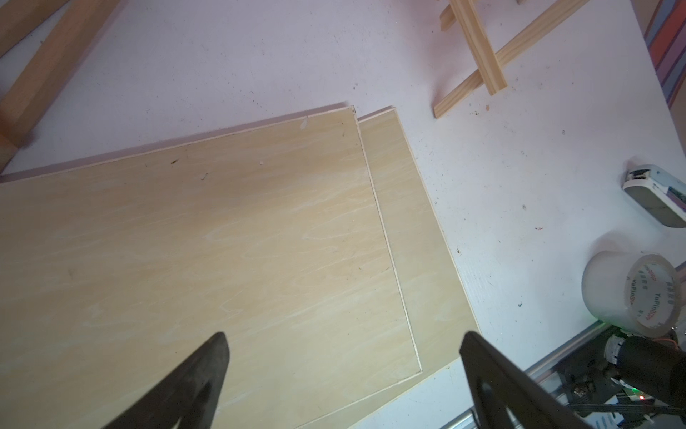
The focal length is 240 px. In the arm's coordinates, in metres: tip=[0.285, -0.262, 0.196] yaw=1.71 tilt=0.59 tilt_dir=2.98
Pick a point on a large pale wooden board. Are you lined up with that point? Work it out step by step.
Large pale wooden board: at (227, 233)
Going straight down, the gripper lands at: (312, 273)
Error right in the image ≈ -0.092 m
Error up in the image ≈ 0.043 m
Image right, in the arm's axes = (cos(yaw), sin(yaw)) = (cos(1.71), sin(1.71)) = (-0.139, 0.990)
Image up, in the arm's axes = (-sin(yaw), cos(yaw)) = (-0.990, -0.139)
Move = error right × image right + error up × image up = -0.092 × (-0.139, 0.990) + 0.043 × (-0.990, -0.139) = (-0.030, -0.097) m
Goal = tip + move = (0.285, -0.262) + (-0.030, -0.097) = (0.255, -0.359) m
Length of the move = √((-0.030)² + (-0.097)²) = 0.102 m
Lined up (within 0.02 m)? 0.102 ≥ 0.02, so no
